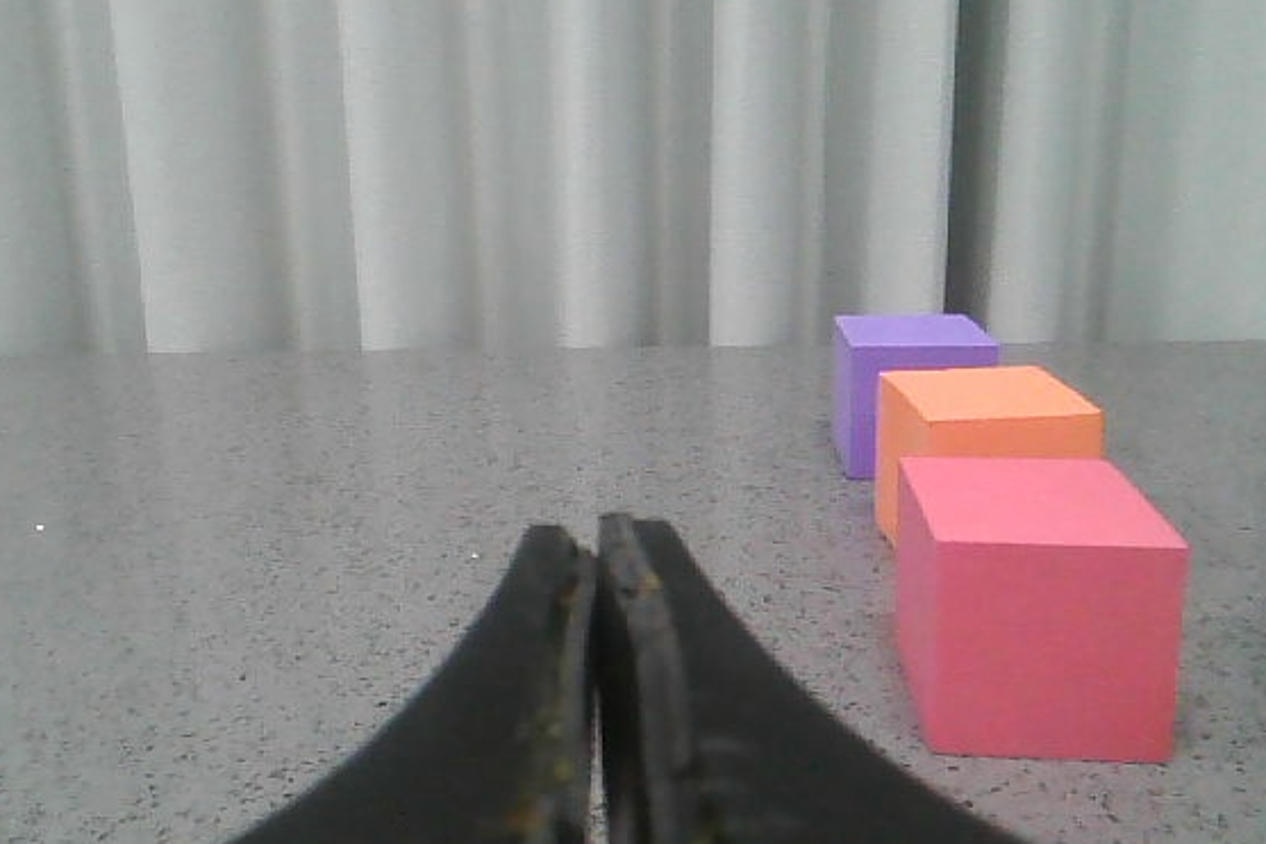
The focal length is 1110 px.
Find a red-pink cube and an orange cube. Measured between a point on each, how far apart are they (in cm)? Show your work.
Red-pink cube: at (1042, 574), depth ≈ 27.5 cm
Orange cube: at (967, 410), depth ≈ 37.1 cm
Offset across the image ≈ 3.7 cm
Depth offset = 37.1 − 27.5 = 9.6 cm
Straight-line distance = √(offset across the image² + depth offset²) = √(3.7² + 9.6²) = 10.3 cm
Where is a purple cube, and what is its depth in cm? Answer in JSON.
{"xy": [871, 342], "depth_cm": 47.2}
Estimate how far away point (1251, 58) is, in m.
0.659
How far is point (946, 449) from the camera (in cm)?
36.5
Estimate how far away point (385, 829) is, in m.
0.063
